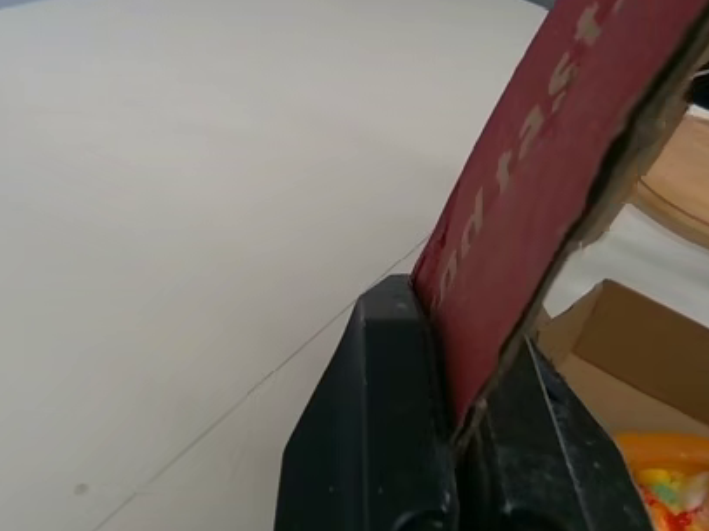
distance camera to the point at (687, 491): 253 mm
closest to lens, the point at (673, 223) or the point at (331, 291): the point at (331, 291)
farther item, the point at (335, 390) vs the point at (316, 298): the point at (316, 298)
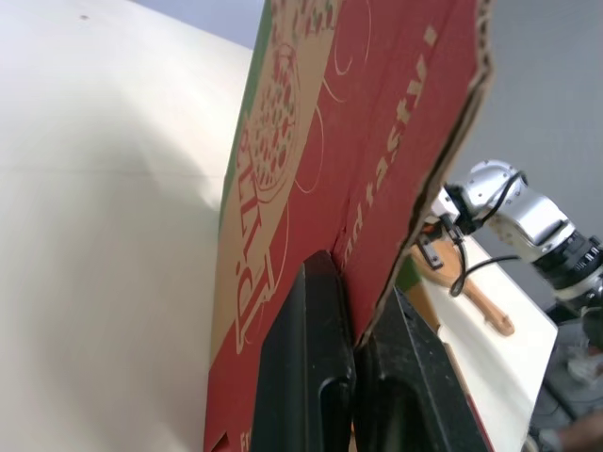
distance camera to the peel located at (476, 302): 543 mm
closest to lens, the point at (332, 142) or the point at (348, 263): the point at (348, 263)
farther item, the point at (507, 438) vs the point at (311, 292): the point at (507, 438)
